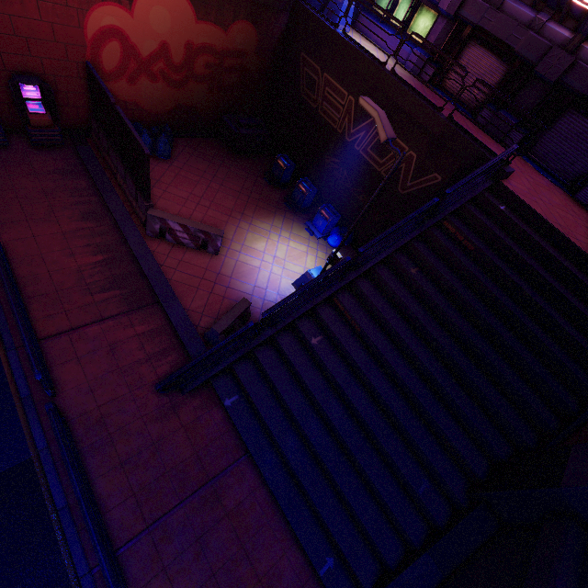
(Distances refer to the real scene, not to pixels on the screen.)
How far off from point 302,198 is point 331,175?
1.89 m

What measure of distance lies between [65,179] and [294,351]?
996cm

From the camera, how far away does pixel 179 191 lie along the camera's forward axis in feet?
39.1

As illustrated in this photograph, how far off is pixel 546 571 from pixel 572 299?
21.3 feet

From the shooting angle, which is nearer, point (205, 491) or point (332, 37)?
point (205, 491)

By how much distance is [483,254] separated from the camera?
8.55 meters

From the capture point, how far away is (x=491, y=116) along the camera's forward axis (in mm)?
12336

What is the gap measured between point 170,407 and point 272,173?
1168 cm

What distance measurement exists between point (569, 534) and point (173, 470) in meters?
7.64

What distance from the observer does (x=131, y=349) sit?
25.9 ft

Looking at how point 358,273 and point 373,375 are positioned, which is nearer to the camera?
point 373,375

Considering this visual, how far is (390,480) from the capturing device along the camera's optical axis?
23.5 ft

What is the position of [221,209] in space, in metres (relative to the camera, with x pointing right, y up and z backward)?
(-3.00, 3.49, -12.21)

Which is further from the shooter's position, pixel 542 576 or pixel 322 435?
pixel 322 435

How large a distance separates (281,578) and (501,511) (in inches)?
194

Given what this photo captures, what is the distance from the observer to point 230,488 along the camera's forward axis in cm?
694

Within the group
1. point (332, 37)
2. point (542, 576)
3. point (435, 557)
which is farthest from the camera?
point (332, 37)

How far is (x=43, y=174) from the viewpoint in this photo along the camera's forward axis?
10055 millimetres

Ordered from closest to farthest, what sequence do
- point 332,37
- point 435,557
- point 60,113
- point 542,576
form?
point 542,576 → point 435,557 → point 60,113 → point 332,37

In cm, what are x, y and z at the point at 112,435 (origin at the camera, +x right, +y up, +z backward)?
(-413, -323, -670)

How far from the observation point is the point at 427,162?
1065 centimetres

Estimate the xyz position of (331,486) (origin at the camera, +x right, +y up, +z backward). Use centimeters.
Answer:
(92, -476, -728)

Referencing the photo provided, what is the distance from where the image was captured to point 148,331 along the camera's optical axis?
8.33 meters
